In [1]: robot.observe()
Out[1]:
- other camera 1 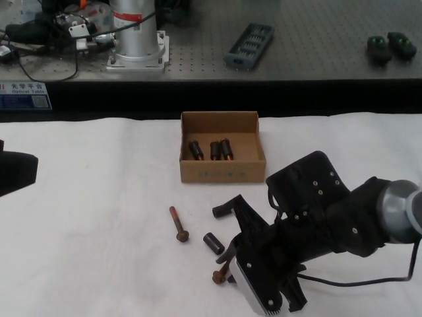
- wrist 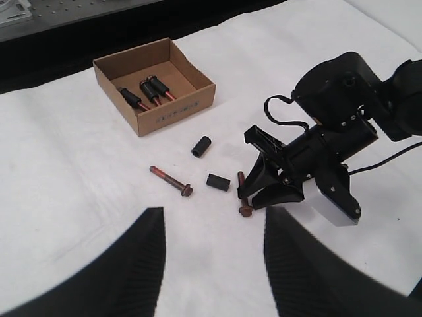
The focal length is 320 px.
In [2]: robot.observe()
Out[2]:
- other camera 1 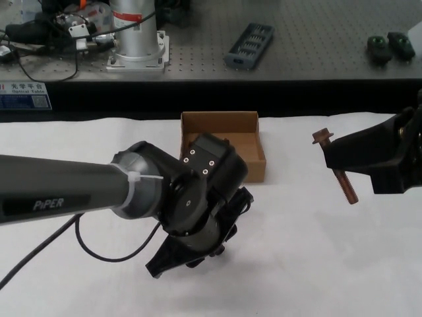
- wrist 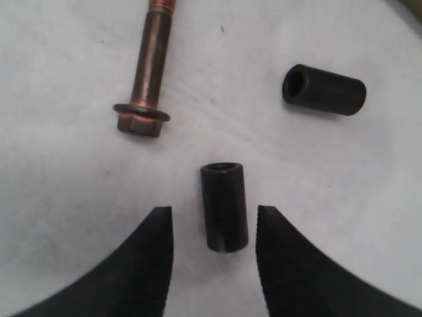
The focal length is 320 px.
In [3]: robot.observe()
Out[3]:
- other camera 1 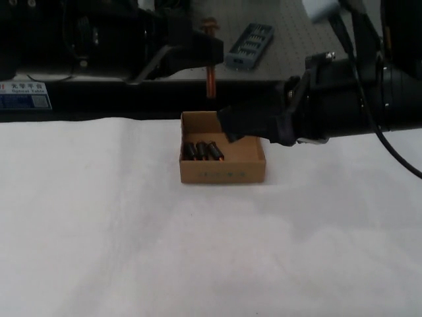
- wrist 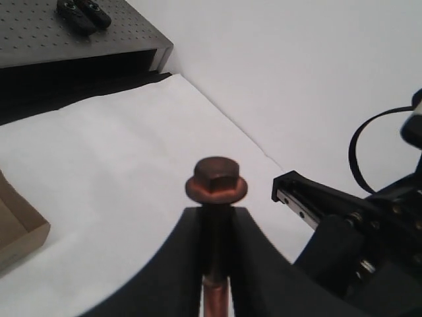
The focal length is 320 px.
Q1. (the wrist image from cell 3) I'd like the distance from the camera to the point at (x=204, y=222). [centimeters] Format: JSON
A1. {"value_cm": 10.4}

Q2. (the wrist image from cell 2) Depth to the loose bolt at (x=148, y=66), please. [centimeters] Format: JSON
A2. {"value_cm": 12.6}

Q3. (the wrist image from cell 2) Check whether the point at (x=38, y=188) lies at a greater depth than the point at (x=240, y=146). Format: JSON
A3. {"value": false}

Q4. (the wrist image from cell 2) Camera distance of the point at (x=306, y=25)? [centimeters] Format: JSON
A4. {"value_cm": 16.6}

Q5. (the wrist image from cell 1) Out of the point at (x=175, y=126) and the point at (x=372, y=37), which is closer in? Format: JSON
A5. {"value": "point at (x=175, y=126)"}

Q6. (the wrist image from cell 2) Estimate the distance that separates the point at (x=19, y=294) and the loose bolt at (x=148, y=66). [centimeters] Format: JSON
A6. {"value_cm": 10.2}

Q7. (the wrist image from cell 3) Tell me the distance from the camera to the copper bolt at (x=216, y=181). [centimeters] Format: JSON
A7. {"value_cm": 9.6}

